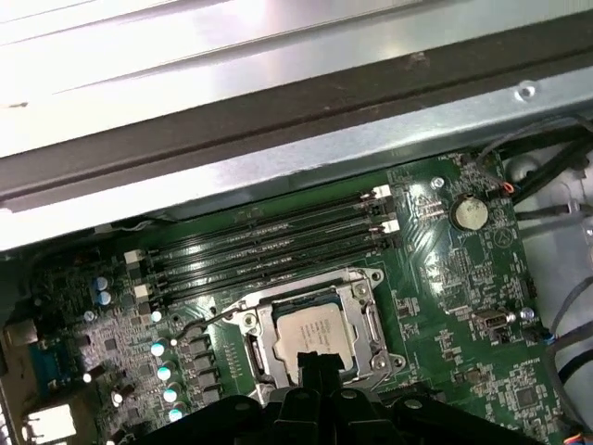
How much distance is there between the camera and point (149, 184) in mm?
76

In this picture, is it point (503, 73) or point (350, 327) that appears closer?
point (503, 73)

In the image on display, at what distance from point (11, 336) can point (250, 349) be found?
131mm

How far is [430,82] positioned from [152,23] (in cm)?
24.0

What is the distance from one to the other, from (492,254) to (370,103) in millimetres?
192

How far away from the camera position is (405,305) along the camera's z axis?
9.00 inches

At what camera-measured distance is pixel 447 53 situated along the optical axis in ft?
0.25

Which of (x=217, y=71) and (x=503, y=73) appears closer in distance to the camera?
(x=503, y=73)

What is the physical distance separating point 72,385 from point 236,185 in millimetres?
214

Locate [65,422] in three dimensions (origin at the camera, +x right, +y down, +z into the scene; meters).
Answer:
(-0.124, 0.105, 0.194)

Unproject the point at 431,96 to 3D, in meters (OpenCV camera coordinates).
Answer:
(0.029, -0.028, 0.078)

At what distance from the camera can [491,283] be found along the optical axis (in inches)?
9.06

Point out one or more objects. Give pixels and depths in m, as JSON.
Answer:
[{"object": "coin battery", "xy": [470, 212], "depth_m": 0.223}, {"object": "cpu cover", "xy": [362, 311], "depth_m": 0.223}]

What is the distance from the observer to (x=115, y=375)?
0.735 ft

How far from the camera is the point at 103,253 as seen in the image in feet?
0.73

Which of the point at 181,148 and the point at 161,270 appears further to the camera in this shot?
the point at 161,270

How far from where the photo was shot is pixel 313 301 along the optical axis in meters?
0.22

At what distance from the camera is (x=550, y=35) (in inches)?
3.06
